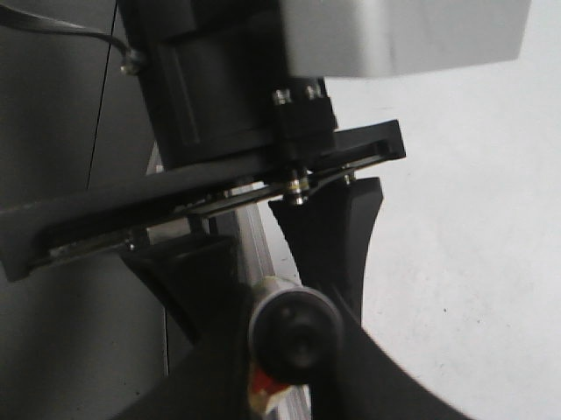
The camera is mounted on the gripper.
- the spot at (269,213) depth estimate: 13.7 inches.
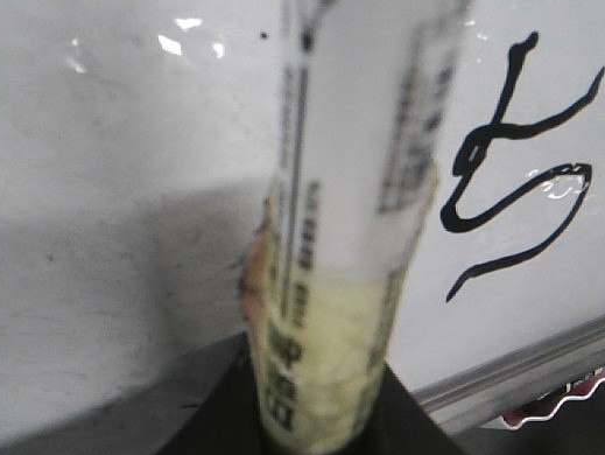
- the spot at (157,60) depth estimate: 3.7 inches.
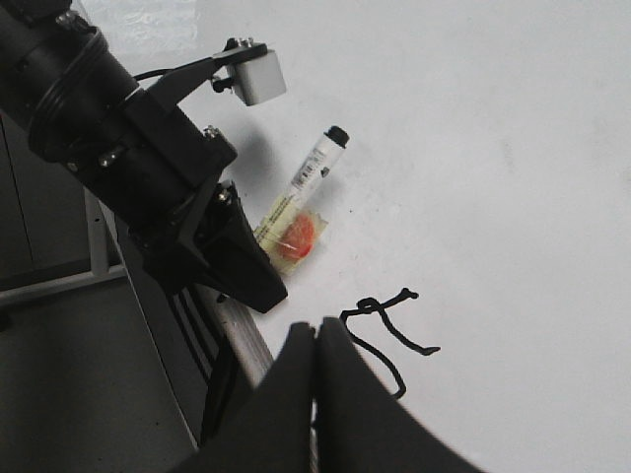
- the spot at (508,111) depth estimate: 11.2 inches.
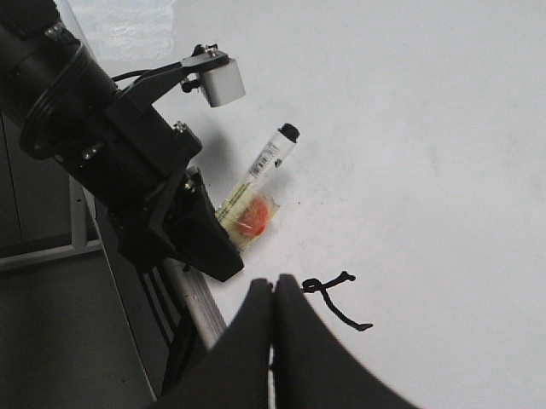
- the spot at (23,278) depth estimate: 52.0 inches.
